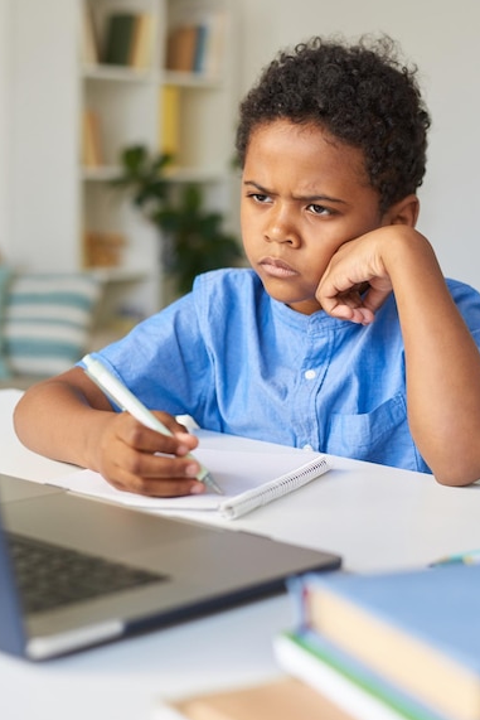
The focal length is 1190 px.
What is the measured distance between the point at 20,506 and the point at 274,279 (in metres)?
0.56

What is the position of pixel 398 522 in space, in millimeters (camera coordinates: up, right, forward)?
(-139, 136, 1016)

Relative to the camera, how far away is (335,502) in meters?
1.08

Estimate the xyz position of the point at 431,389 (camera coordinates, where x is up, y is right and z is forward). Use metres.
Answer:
(-0.03, 0.21, 1.28)

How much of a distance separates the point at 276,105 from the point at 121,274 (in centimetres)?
320

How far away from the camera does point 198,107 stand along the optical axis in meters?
5.04

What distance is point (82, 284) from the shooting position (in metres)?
4.07

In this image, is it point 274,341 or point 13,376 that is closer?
point 274,341

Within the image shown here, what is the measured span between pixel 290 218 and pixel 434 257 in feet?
0.60

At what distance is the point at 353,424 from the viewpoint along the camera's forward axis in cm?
149

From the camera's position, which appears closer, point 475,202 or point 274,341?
point 274,341

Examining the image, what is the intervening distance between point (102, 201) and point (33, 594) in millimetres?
4225

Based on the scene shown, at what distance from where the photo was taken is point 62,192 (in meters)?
4.46

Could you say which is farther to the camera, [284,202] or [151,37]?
[151,37]

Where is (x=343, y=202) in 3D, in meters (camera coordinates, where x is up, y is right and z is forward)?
(0.19, 0.13, 1.46)

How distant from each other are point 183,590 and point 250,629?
0.17 feet

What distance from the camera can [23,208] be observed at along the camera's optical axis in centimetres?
457

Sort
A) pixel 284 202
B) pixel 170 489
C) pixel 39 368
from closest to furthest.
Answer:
1. pixel 170 489
2. pixel 284 202
3. pixel 39 368

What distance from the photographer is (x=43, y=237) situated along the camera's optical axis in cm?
452

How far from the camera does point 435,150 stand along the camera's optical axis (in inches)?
163

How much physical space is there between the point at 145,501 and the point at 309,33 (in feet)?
12.9

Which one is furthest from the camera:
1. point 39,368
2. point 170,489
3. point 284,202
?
point 39,368

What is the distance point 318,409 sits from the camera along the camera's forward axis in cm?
151
